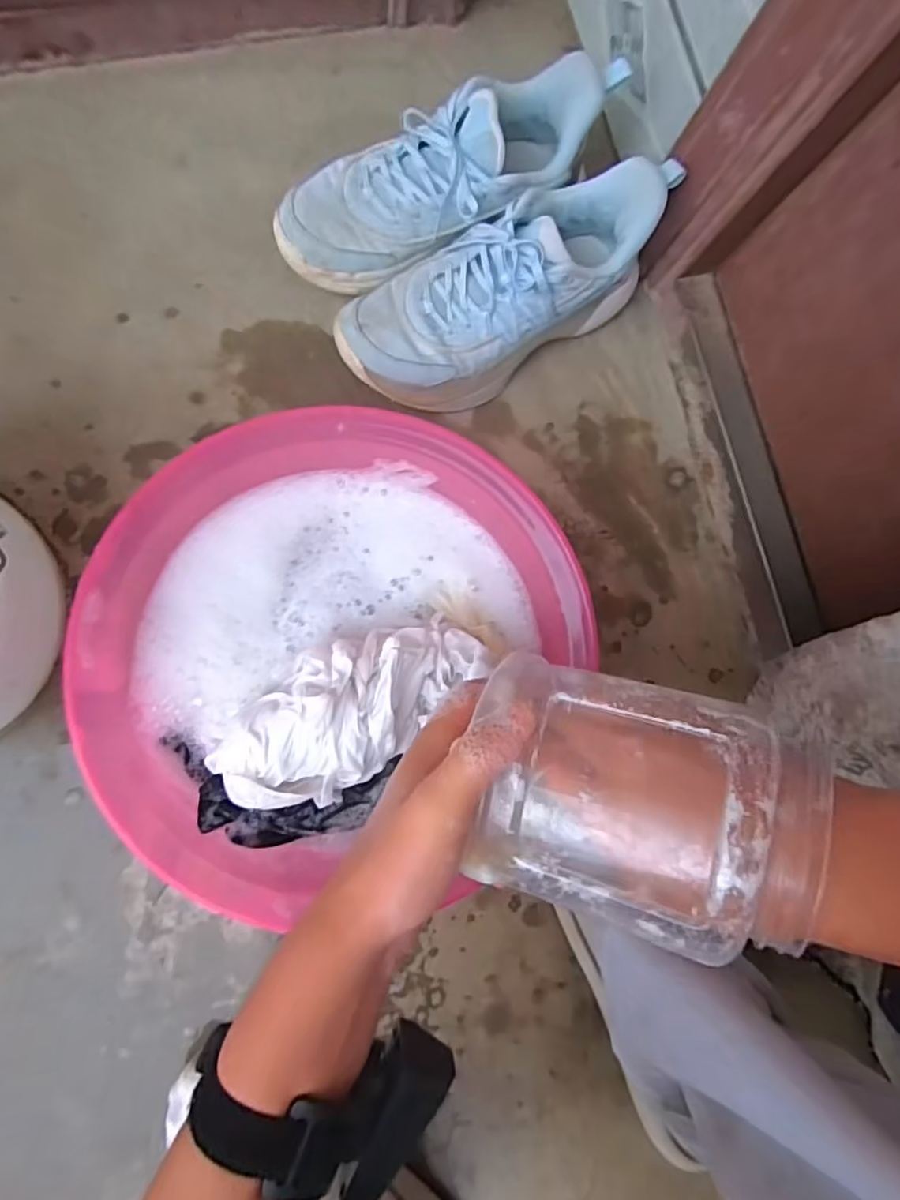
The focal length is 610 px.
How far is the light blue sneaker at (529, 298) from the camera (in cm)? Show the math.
Edge pixels: (352, 373), (681, 167)
Physical size parallel to the image plane ≈ 31.8 cm
Size in pixels = √((681 - 352)² + (373 - 167)²) = 388 px
Depth = focal length × physical size / size in pixels = 610 × 31.8 / 388 = 50.0 cm
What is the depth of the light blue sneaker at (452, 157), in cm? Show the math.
Edge pixels: (280, 255), (630, 66)
Physical size parallel to the image plane ≈ 32.5 cm
Size in pixels = √((630 - 280)² + (255 - 66)²) = 398 px
Depth = focal length × physical size / size in pixels = 610 × 32.5 / 398 = 49.8 cm
